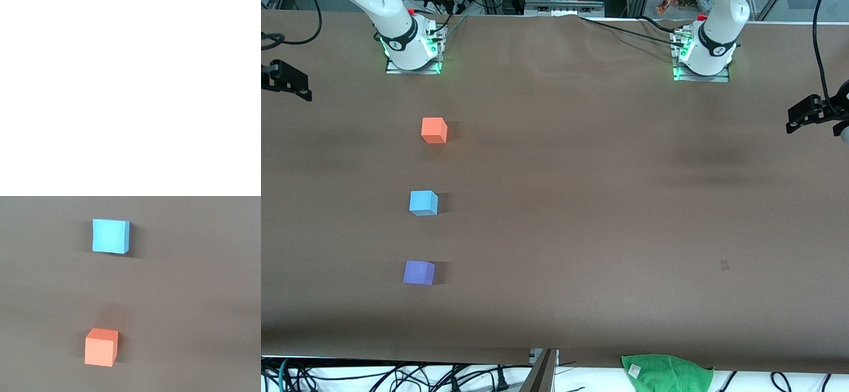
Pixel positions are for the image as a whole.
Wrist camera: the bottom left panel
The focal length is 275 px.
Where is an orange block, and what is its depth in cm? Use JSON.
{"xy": [101, 347], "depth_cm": 58.4}
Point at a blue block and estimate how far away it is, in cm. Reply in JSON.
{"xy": [110, 236], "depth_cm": 51.3}
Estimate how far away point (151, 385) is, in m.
0.681
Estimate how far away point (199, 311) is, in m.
0.621
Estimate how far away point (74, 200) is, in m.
0.550
